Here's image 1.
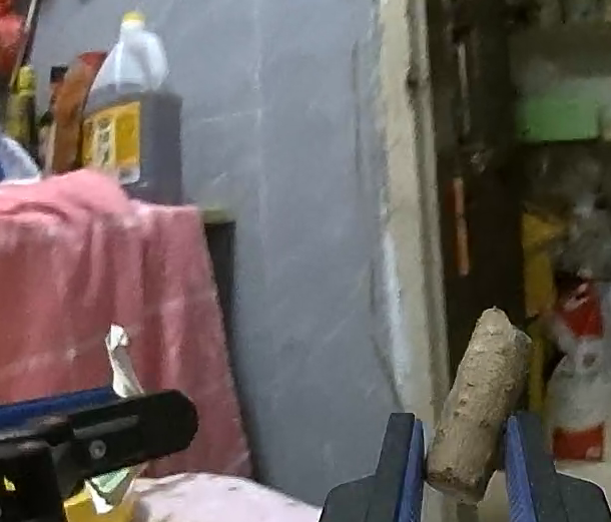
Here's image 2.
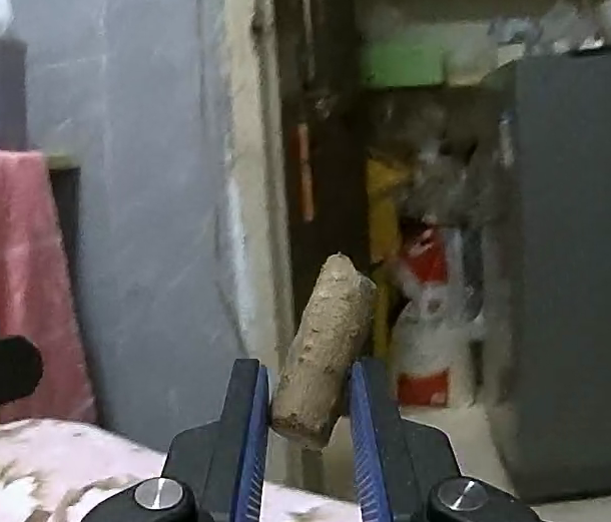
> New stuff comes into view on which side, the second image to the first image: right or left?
left
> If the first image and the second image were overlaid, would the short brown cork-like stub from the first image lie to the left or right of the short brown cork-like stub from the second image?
right
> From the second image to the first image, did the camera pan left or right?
left
